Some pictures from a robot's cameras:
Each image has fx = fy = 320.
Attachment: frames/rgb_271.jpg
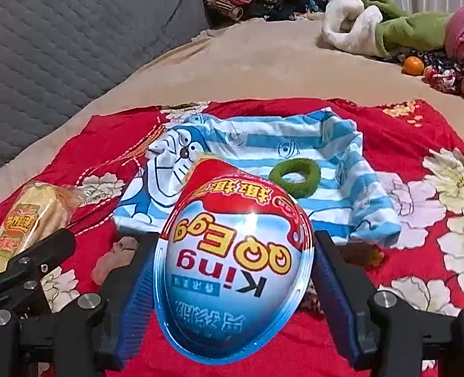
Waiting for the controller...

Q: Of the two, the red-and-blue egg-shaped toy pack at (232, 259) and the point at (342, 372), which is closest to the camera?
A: The red-and-blue egg-shaped toy pack at (232, 259) is the nearer one.
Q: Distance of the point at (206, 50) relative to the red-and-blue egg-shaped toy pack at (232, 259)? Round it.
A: Roughly 121 centimetres in a straight line.
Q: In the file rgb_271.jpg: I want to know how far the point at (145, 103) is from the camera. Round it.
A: I'd estimate 79 centimetres.
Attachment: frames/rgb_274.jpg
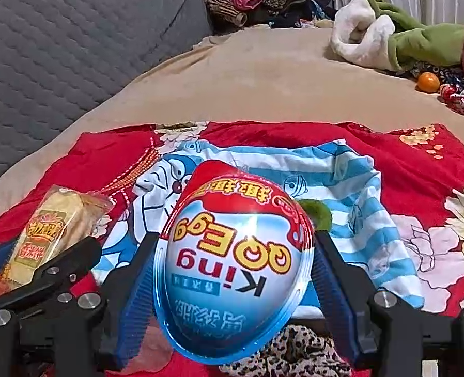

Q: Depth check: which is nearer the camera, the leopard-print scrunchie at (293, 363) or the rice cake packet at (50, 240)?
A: The rice cake packet sits closer.
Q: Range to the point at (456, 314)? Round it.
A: 24 centimetres or so.
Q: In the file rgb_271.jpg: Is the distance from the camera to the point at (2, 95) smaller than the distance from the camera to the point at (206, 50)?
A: Yes.
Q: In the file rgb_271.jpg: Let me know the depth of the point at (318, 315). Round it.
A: About 28 centimetres from the camera.
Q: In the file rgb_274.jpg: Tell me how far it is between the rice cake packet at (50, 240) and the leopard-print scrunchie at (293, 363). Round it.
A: approx 20 centimetres
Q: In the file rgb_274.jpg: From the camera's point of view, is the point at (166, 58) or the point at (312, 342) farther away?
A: The point at (166, 58), I'd say.
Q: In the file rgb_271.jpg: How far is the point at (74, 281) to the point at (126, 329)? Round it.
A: It's about 33 centimetres.
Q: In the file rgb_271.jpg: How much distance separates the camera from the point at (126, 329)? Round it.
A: 7 centimetres, roughly.
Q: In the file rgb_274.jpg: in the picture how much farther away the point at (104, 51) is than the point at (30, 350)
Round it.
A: About 89 centimetres further away.
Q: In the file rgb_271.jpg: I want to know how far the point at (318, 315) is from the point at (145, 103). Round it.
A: 69 centimetres or so.
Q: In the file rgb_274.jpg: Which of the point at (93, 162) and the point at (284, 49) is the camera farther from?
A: That would be the point at (284, 49).
